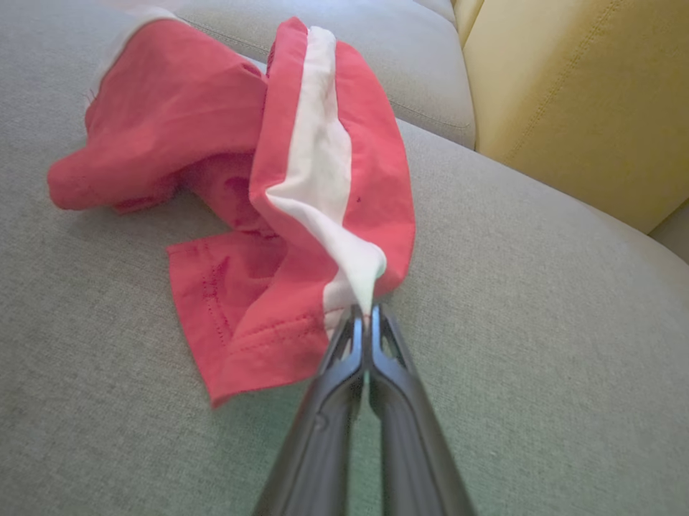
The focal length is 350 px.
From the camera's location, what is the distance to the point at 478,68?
877 mm

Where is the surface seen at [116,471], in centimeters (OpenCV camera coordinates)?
(-8.1, 7.5, 12.0)

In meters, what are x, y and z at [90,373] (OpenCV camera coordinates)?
(-0.098, 0.044, 0.136)

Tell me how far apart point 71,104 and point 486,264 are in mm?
284

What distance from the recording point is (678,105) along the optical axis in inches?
17.46

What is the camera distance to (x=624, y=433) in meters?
0.17

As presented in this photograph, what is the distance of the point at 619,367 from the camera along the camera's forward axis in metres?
0.21

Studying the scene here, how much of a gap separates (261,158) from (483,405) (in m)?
0.15

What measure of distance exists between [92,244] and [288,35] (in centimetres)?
14.9

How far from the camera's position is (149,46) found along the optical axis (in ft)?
0.56

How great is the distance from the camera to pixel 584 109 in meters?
0.48

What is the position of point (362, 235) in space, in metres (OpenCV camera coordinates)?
(0.008, -0.010, 0.155)

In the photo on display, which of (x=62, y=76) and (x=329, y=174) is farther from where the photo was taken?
(x=62, y=76)

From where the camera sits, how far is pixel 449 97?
2.092 ft

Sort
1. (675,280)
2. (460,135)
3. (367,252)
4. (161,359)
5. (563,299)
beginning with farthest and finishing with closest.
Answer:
(460,135) → (675,280) → (563,299) → (161,359) → (367,252)

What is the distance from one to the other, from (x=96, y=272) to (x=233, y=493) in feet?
0.37

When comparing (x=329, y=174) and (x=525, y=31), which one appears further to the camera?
(x=525, y=31)

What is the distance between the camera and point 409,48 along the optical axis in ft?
2.39

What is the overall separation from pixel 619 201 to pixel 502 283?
46.1 centimetres

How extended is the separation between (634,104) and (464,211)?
0.38 meters

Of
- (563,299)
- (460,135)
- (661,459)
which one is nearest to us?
(661,459)

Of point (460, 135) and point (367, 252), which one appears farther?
point (460, 135)

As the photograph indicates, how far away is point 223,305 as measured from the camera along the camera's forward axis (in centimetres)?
15.8
